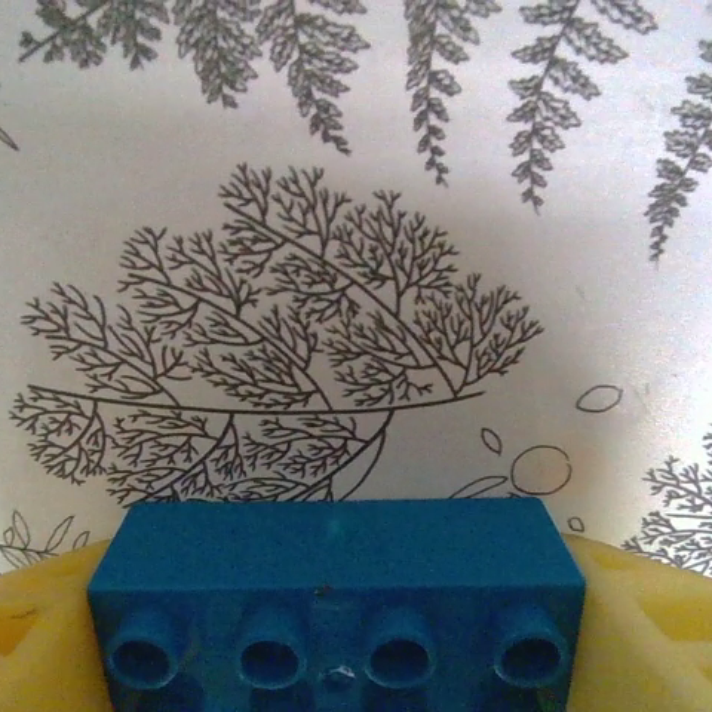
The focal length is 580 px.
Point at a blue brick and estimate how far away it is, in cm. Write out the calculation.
Location: (433, 604)
Edges: (91, 605), (582, 605)
Apparent size = 582 − 91 = 491 px
Real size ≈ 6.5 cm
Distance from the camera = focal length × real size / apparent size = 580 × 6.5 / 491 = 7.7 cm
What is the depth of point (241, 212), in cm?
7.5
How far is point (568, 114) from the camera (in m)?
0.07
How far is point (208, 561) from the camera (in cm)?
7.9
